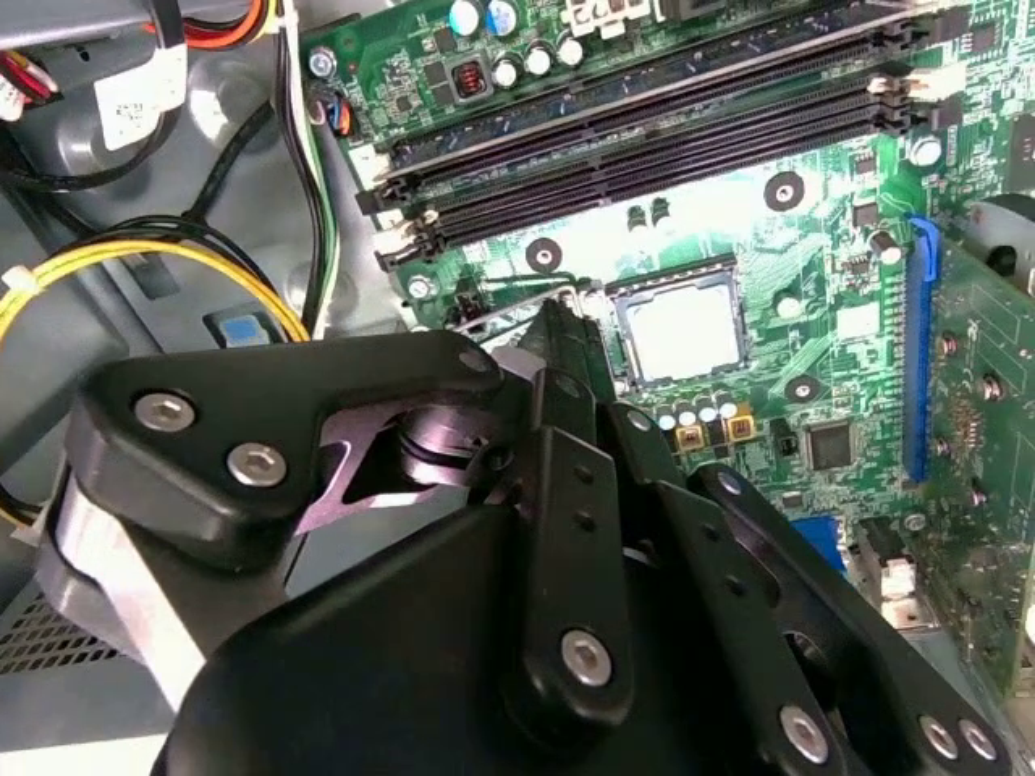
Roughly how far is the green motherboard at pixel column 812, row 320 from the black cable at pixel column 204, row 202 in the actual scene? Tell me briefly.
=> Straight line: 21 centimeters.
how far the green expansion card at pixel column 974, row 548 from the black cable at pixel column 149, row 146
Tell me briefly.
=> Roughly 26 centimeters.
